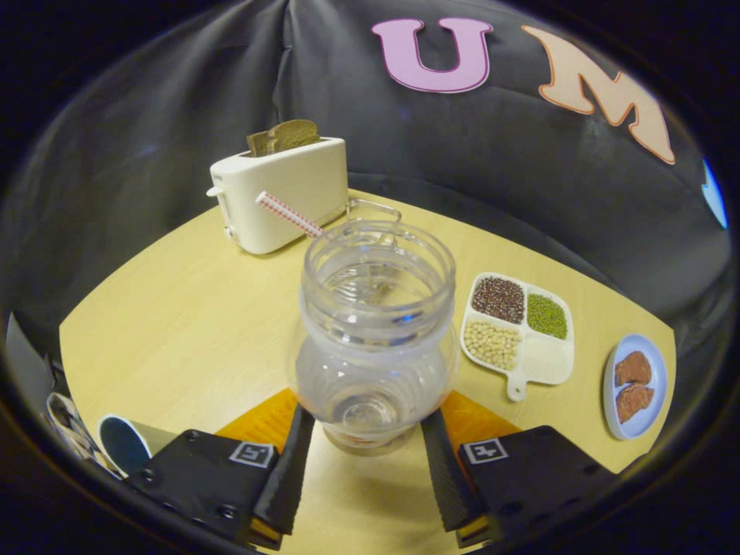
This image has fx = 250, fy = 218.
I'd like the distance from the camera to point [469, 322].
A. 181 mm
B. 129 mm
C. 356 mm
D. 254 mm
D
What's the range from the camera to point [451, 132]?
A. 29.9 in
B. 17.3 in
B
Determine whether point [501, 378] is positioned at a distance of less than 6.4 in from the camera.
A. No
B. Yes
A
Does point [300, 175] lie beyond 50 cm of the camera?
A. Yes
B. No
B
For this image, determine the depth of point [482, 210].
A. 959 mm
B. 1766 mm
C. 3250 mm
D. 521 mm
D
